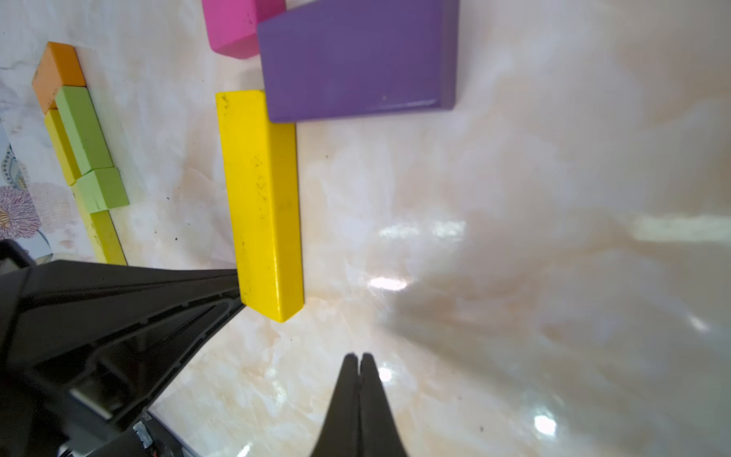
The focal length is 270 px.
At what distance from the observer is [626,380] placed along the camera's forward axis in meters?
0.070

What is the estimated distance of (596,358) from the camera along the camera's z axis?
7.2 cm

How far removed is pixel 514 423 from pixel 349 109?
10.6 centimetres

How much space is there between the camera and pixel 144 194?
20.1 cm

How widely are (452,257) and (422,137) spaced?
1.42 inches

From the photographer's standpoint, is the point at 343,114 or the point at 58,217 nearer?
the point at 343,114

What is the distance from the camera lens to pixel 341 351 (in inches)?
4.93

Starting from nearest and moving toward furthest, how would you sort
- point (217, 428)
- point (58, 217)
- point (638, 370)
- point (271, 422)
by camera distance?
point (638, 370) → point (271, 422) → point (217, 428) → point (58, 217)

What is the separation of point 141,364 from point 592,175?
0.601 feet

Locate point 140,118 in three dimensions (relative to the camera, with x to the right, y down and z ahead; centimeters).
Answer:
(-14.9, -6.7, 17.6)

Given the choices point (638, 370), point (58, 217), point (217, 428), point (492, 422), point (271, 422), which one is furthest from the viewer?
point (58, 217)

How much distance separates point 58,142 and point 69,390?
0.262 meters

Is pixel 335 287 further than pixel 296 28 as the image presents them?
Yes

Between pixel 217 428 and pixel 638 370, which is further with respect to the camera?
pixel 217 428

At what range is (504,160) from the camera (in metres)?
0.072

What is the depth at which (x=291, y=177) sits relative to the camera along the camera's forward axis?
109 mm

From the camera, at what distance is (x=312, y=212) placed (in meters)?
0.113

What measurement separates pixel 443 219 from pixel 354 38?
54mm

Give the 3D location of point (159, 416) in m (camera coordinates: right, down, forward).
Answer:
(-0.267, 0.227, 0.354)

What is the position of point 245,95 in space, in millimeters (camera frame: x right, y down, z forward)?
(-44, -45, 97)

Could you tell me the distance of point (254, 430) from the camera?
202 millimetres

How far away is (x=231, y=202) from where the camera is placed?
0.377ft

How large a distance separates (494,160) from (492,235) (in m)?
0.020
